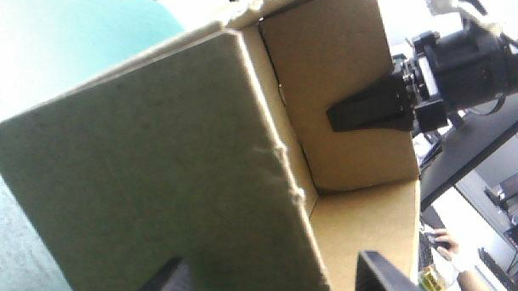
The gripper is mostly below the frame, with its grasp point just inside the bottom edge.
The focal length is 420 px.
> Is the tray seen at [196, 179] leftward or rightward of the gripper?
Left
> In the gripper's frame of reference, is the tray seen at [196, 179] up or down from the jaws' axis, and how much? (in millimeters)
30 millimeters up
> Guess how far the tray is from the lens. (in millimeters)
About 116 millimeters
